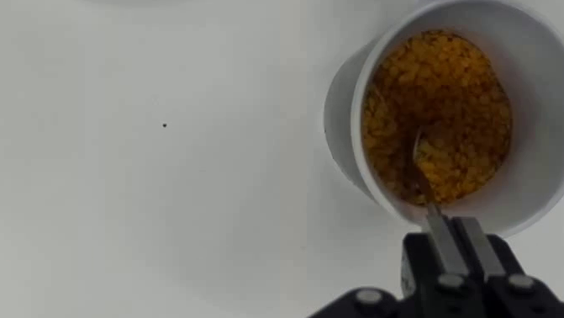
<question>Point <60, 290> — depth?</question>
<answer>roughly 30 centimeters</answer>
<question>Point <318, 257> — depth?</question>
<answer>roughly 30 centimeters</answer>
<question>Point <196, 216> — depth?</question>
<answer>roughly 30 centimeters</answer>
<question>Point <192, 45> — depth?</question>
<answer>roughly 29 centimeters</answer>
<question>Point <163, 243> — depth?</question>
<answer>roughly 30 centimeters</answer>
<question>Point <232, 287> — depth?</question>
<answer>roughly 30 centimeters</answer>
